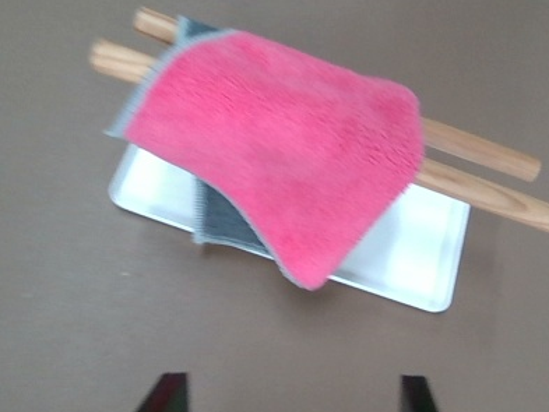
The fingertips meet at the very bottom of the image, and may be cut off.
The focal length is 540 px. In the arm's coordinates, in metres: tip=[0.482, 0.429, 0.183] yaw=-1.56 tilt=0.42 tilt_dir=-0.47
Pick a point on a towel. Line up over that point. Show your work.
Towel: pixel (310, 144)
Going straight down, the gripper lands at: (255, 372)
Gap right in the picture ~ 0.016 m
Gap up in the picture ~ 0.107 m
Picture right, in the arm's axes = (cos(yaw), sin(yaw)) = (cos(-1.56), sin(-1.56)) = (0.011, -1.000)
Picture up, in the arm's axes = (-sin(yaw), cos(yaw)) = (1.000, 0.011)
Move = gap right * picture right + gap up * picture up = 0.016 * (0.011, -1.000) + 0.107 * (1.000, 0.011) = (0.107, -0.015) m
New position = tip + move = (0.482, 0.429) + (0.107, -0.015) = (0.589, 0.414) m
Distance to move = sqrt(0.107**2 + (-0.015)**2) = 0.108 m
Already lined up (within 0.02 m)? 0.108 >= 0.02, so no
